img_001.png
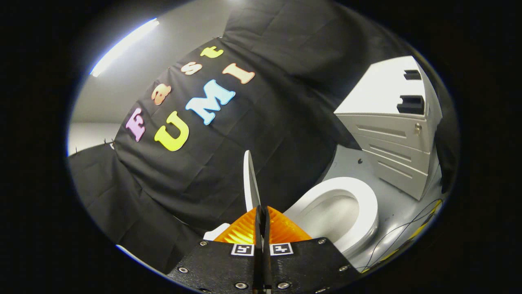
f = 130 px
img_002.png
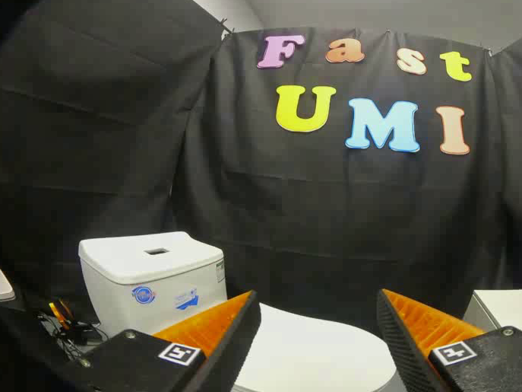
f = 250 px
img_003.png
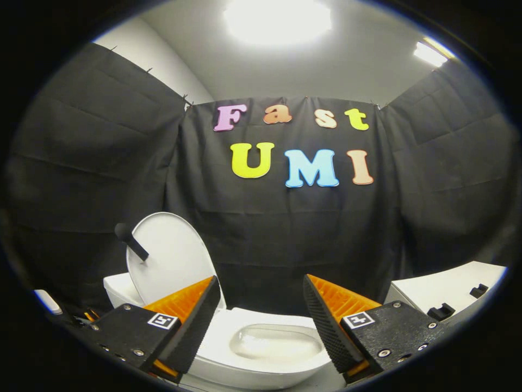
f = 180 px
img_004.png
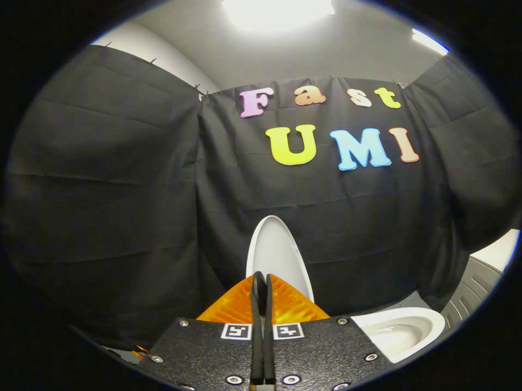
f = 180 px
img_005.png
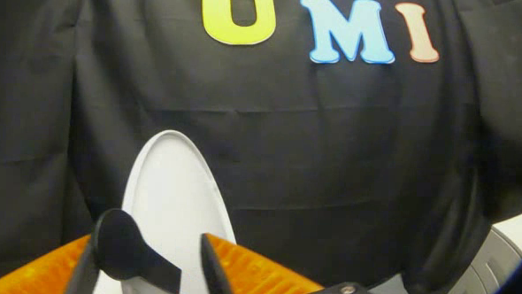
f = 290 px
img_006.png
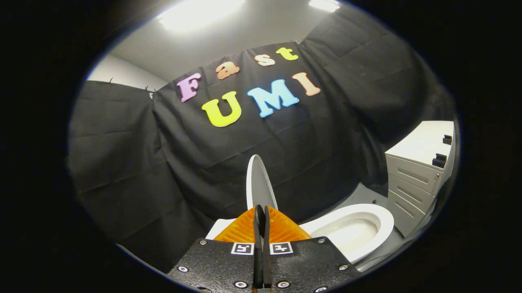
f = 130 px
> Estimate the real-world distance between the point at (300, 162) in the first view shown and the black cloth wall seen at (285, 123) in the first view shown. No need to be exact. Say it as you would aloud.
Thirty-nine centimetres
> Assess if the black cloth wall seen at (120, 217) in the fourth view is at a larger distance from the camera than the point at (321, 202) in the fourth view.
No
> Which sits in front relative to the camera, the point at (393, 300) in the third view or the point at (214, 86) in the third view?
The point at (393, 300) in the third view
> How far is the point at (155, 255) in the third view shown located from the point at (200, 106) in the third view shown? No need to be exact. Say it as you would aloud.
One hundred fifty-four centimetres
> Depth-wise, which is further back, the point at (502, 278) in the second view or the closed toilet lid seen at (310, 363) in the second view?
The point at (502, 278) in the second view
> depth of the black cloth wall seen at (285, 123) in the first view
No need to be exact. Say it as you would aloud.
One hundred one centimetres
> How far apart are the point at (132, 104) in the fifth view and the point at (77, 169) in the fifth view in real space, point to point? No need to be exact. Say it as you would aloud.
Thirty-four centimetres
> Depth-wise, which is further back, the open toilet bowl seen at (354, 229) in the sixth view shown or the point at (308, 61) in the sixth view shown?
The point at (308, 61) in the sixth view shown
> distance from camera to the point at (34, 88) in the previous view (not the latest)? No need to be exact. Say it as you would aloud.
Sixty-seven centimetres
